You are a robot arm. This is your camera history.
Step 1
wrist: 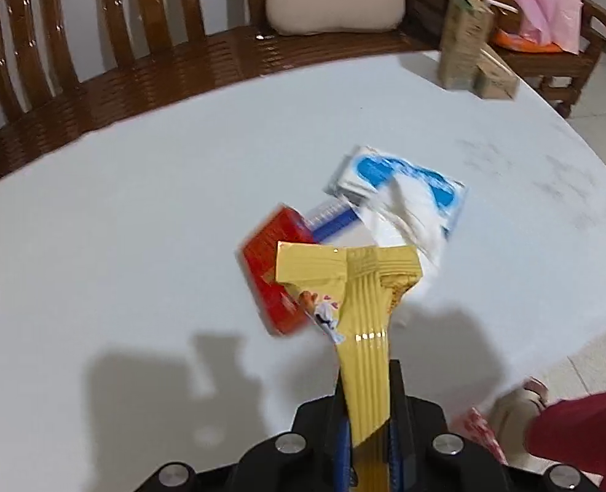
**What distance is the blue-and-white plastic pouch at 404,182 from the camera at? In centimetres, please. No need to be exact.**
32 cm

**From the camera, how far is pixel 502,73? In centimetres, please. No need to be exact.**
43 cm

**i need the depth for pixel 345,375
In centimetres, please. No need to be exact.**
8 cm

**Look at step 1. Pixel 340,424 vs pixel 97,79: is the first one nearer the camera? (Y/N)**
Y

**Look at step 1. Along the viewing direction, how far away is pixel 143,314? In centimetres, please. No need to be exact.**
31 cm

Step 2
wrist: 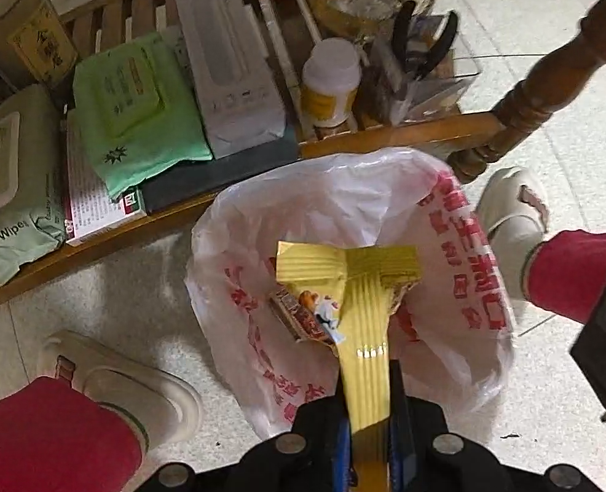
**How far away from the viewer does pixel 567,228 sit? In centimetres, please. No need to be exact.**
54 cm

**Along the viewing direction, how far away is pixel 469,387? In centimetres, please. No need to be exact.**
27 cm

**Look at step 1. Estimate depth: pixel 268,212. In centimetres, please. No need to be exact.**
36 cm

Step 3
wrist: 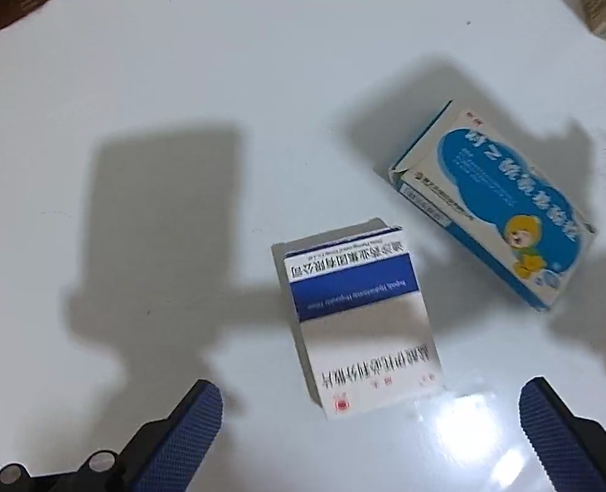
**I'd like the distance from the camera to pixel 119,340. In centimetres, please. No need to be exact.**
20 cm

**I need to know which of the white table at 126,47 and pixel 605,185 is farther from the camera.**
the white table at 126,47

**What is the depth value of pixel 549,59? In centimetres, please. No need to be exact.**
21 cm

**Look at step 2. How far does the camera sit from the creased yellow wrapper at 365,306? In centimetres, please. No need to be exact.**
9 cm

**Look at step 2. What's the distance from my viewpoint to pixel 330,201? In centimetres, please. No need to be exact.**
31 cm

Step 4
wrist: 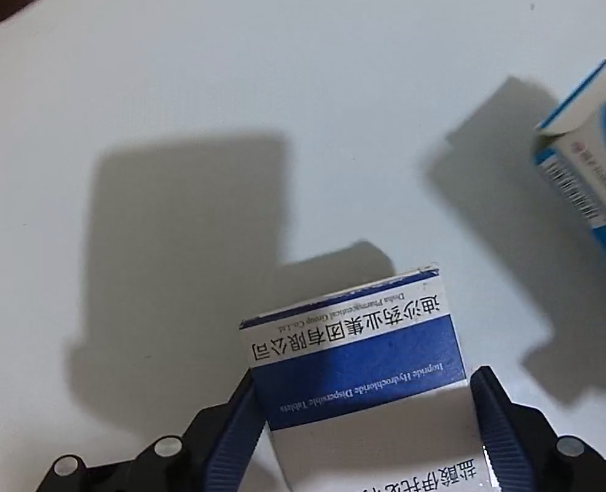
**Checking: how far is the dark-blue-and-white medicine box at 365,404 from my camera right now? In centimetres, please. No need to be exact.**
10 cm

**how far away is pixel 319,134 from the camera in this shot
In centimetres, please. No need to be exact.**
17 cm

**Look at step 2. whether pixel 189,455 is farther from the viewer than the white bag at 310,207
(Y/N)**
Y

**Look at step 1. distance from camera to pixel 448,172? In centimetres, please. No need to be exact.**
37 cm

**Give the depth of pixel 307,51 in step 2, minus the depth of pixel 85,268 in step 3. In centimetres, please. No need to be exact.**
17 cm

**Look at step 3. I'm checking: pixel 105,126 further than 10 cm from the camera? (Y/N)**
Y

